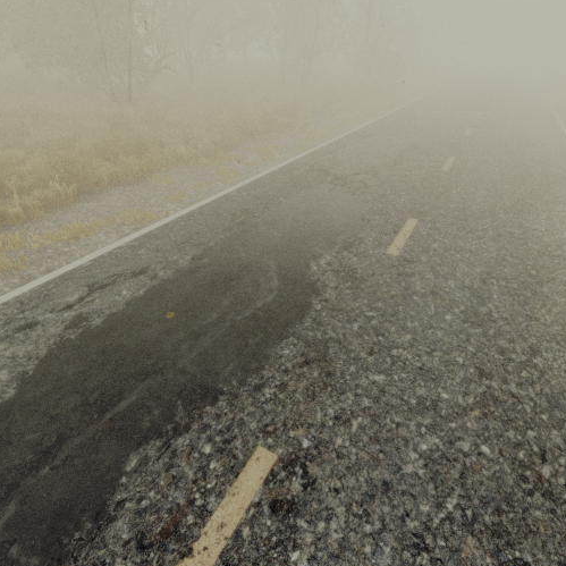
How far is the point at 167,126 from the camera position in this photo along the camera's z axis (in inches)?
481

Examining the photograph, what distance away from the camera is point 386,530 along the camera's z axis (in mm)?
2381

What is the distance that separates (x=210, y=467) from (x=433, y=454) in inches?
67.3

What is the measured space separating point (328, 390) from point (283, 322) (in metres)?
0.99

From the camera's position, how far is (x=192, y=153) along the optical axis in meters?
9.10

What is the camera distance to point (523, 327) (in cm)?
411

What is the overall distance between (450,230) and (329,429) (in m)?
4.51

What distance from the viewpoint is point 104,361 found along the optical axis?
353 cm

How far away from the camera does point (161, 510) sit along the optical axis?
2.46 m

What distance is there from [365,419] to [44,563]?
2280 millimetres

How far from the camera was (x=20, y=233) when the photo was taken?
596 centimetres

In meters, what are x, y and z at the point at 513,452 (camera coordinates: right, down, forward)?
(1.86, 1.36, 2.85)

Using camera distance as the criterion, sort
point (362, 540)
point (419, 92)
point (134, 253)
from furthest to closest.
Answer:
point (419, 92)
point (134, 253)
point (362, 540)

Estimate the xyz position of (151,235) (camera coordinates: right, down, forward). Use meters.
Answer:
(-2.01, -0.74, 5.72)

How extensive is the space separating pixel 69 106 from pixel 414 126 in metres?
12.4

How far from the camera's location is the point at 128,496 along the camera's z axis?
254 cm

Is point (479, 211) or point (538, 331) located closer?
point (538, 331)

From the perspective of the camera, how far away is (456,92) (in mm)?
23762

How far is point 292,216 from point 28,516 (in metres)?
5.03

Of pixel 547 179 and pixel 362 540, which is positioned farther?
pixel 547 179

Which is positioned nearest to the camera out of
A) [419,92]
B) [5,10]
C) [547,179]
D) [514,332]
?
[514,332]

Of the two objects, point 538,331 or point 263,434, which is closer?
point 263,434

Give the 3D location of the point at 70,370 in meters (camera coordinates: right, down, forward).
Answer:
(-1.91, 0.79, 3.44)
